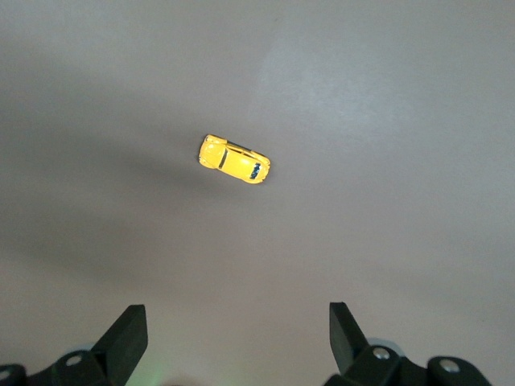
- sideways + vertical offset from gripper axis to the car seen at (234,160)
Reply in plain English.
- To line the gripper up with the car seen at (234,160) in its own frame, it should move 0.021 metres left and 0.075 metres up.
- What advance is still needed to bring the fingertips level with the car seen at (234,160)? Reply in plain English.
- Counting only the direction the gripper points, the car seen at (234,160) is ahead of the jaw tips by 0.277 metres.
